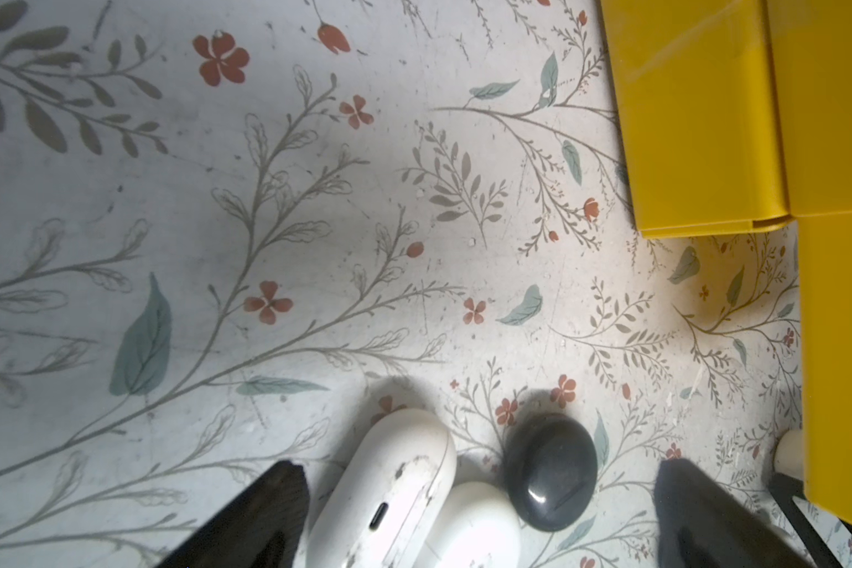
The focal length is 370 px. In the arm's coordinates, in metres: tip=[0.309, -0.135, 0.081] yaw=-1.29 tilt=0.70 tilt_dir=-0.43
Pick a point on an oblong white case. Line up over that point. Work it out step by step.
Oblong white case: pixel (383, 499)
Going straight down, the gripper lands at: (409, 416)
Offset right in the picture ≈ -0.011 m
Offset up in the picture ≈ -0.024 m
Picture right, in the arm's axes = (cos(yaw), sin(yaw)) = (cos(-1.29), sin(-1.29)) = (0.277, -0.961)
Picture up, in the arm's axes = (-sin(yaw), cos(yaw)) = (0.961, 0.277)
Move = offset right · picture right + offset up · picture up = -0.011 · (0.277, -0.961) + (-0.024) · (0.961, 0.277) = (-0.026, 0.004) m
Target = tip + move = (0.309, -0.135) + (-0.026, 0.004) = (0.283, -0.131) m
Length of the move = √((-0.026)² + 0.004²) = 0.026 m
Lined up before moving (within 0.02 m)? 0.026 ≥ 0.02, so no
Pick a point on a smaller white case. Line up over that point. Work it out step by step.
Smaller white case: pixel (470, 540)
Going straight down, the gripper lands at: (409, 416)
Offset right in the picture ≈ 0.025 m
Offset up in the picture ≈ -0.050 m
Picture right, in the arm's axes = (cos(yaw), sin(yaw)) = (cos(-1.29), sin(-1.29)) = (0.277, -0.961)
Picture up, in the arm's axes = (-sin(yaw), cos(yaw)) = (0.961, 0.277)
Move = offset right · picture right + offset up · picture up = 0.025 · (0.277, -0.961) + (-0.050) · (0.961, 0.277) = (-0.041, -0.038) m
Target = tip + move = (0.309, -0.135) + (-0.041, -0.038) = (0.268, -0.173) m
Length of the move = √((-0.041)² + (-0.038)²) = 0.056 m
Lined up before moving (within 0.02 m)? 0.056 ≥ 0.02, so no
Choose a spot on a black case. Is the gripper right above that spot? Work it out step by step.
Black case: pixel (549, 470)
Going straight down, the gripper lands at: (409, 416)
Offset right in the picture ≈ 0.065 m
Offset up in the picture ≈ -0.032 m
Picture right, in the arm's axes = (cos(yaw), sin(yaw)) = (cos(-1.29), sin(-1.29)) = (0.277, -0.961)
Picture up, in the arm's axes = (-sin(yaw), cos(yaw)) = (0.961, 0.277)
Move = offset right · picture right + offset up · picture up = 0.065 · (0.277, -0.961) + (-0.032) · (0.961, 0.277) = (-0.013, -0.071) m
Target = tip + move = (0.309, -0.135) + (-0.013, -0.071) = (0.296, -0.206) m
Length of the move = √((-0.013)² + (-0.071)²) = 0.072 m
Lined up (within 0.02 m)? 0.072 ≥ 0.02, so no
